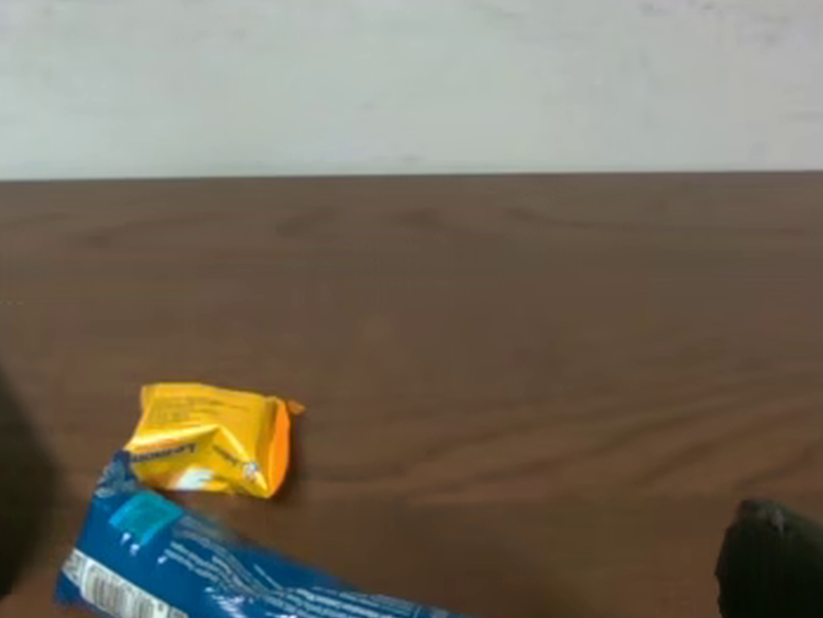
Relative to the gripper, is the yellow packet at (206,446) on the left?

Yes

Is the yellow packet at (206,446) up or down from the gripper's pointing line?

Move down.

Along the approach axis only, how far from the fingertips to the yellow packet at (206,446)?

0.180 m ahead.

